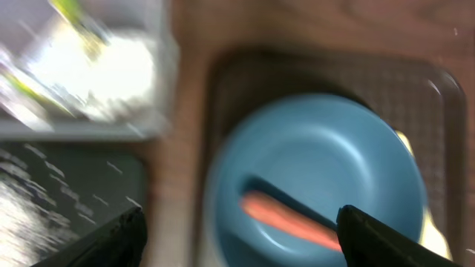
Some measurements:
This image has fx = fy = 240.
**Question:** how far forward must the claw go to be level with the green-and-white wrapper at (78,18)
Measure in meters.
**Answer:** 0.151

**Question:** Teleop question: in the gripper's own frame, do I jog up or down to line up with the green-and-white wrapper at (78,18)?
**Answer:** up

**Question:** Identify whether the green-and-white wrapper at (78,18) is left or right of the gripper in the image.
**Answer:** left

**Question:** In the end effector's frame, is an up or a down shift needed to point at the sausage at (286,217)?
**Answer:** down

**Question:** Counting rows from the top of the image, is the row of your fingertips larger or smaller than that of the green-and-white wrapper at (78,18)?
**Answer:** larger

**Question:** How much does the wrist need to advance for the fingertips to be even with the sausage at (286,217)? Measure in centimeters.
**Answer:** 11.5

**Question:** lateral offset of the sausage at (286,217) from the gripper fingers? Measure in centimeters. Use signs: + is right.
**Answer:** +4.9

